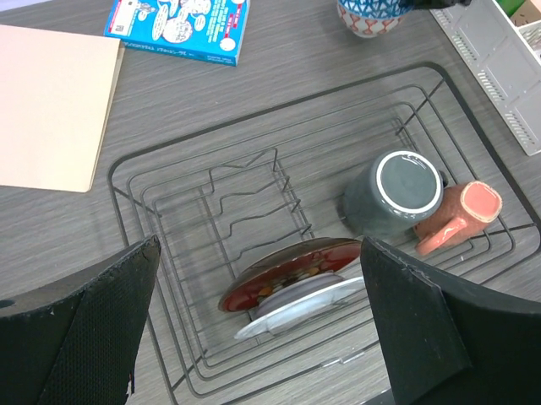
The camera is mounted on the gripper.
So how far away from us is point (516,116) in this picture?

Roughly 19.6 inches

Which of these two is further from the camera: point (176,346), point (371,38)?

Point (371,38)

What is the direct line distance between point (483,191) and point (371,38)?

Roughly 13.1 inches

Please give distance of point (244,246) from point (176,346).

Roughly 5.4 inches

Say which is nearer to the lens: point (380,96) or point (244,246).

Point (244,246)

